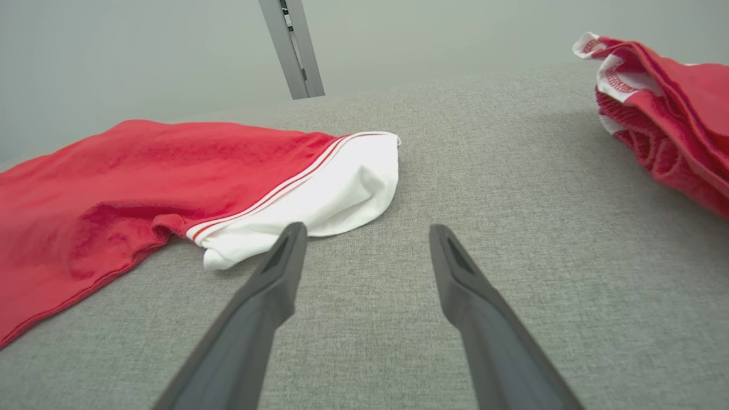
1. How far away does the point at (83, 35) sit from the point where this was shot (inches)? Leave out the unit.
24.3
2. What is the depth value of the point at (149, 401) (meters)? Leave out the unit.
0.147
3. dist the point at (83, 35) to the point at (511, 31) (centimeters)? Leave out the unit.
88.2
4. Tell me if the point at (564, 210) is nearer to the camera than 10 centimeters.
No.
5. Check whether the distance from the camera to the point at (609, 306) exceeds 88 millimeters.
Yes.
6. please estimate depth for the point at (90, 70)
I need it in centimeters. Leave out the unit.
66.6
